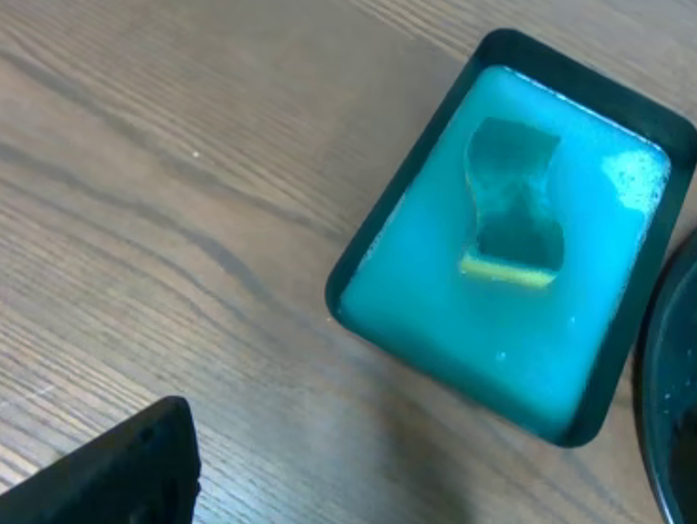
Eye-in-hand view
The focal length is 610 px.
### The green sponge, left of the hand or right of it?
Right

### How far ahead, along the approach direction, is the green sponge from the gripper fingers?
29.2 cm

